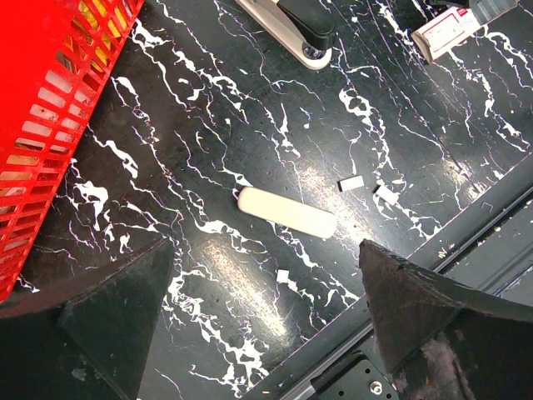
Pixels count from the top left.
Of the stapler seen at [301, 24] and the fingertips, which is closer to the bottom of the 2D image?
The fingertips.
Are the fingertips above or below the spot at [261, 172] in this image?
Below.
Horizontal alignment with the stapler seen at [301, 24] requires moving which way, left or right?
Right.
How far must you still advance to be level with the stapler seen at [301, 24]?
Roughly 25.9 cm.
